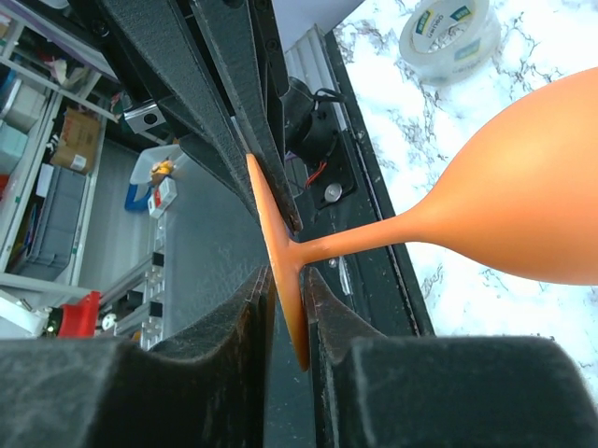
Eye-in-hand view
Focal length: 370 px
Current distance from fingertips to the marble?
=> Around 15.1 in, I'd say.
